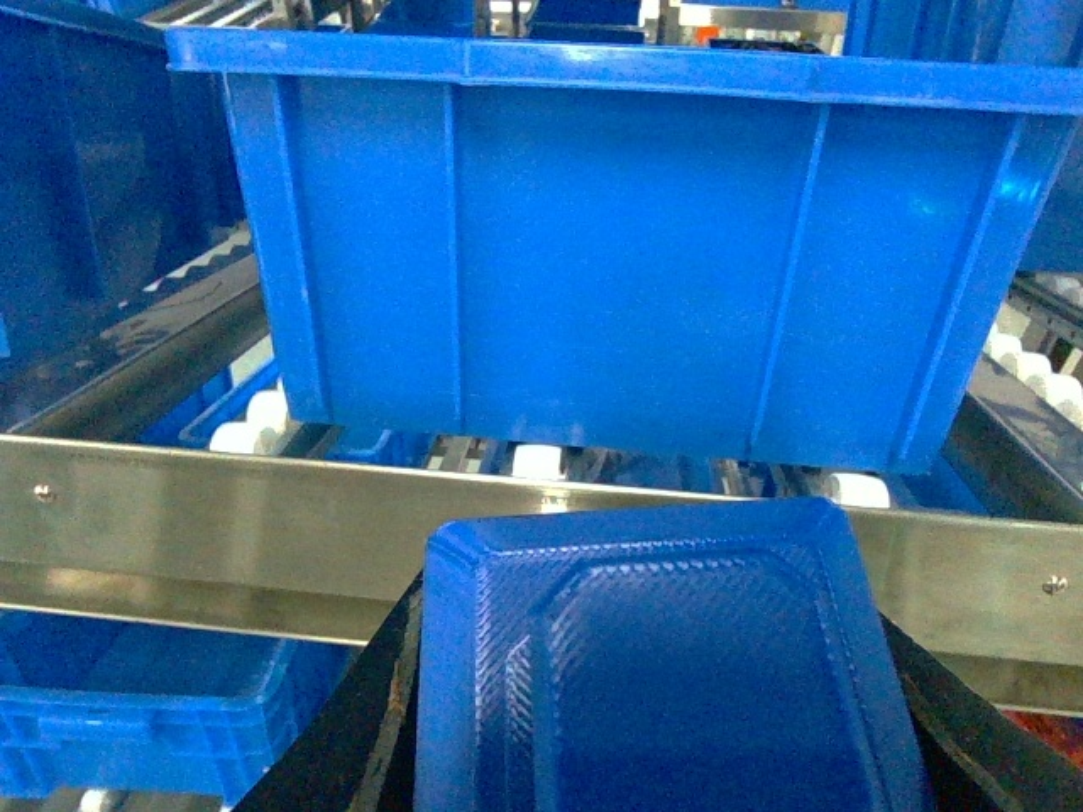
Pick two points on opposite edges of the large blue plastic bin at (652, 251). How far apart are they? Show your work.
Physical span: about 30.7 cm
Opposite edges: (254, 230), (1012, 271)
Span in pixels = sqrt((1012 - 254)^2 + (271 - 230)^2) = 759 px
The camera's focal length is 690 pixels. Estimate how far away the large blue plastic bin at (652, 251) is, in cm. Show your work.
Distance from the camera = focal length * physical span / span in pixels = 690 * 30.7 / 759 = 27.9 cm
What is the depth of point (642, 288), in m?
0.281
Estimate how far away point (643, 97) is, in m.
0.246
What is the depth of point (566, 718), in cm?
6.3
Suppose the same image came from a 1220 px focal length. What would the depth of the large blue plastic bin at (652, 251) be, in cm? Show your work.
Distance from the camera = focal length * physical span / span in pixels = 1220 * 30.7 / 759 = 49.3 cm
